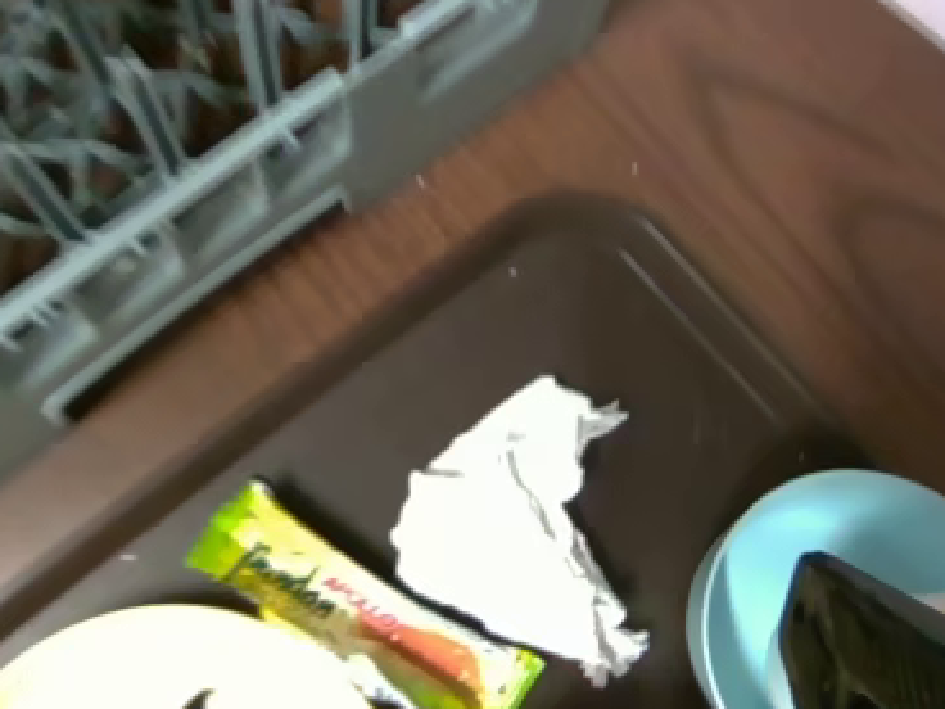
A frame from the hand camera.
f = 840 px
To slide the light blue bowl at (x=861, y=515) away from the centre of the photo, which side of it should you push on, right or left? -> left
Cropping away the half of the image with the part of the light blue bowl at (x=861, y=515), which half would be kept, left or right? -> left
